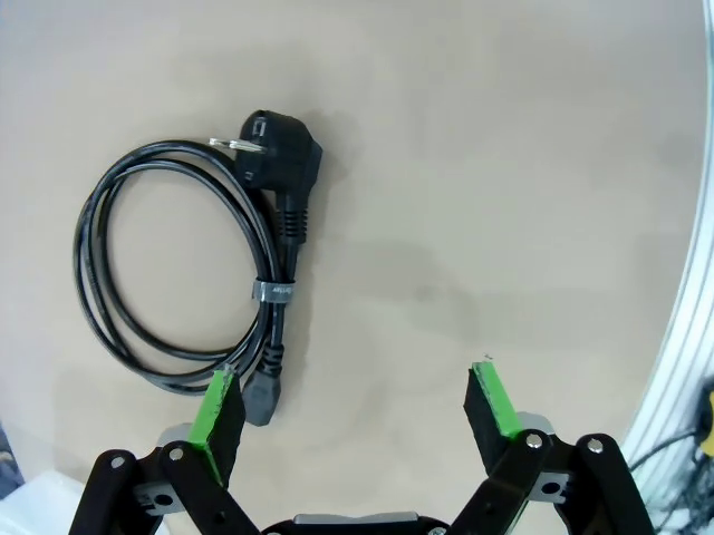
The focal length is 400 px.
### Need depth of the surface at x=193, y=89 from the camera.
The depth is 205 millimetres.

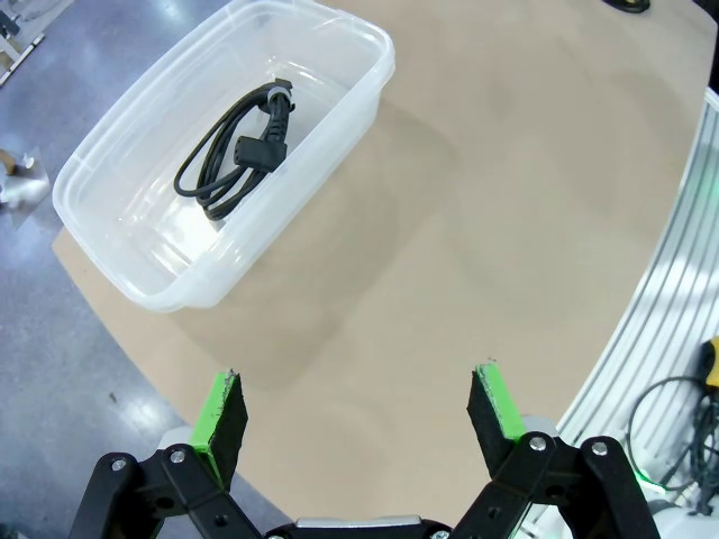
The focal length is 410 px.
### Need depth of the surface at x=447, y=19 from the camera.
The depth is 488 millimetres.

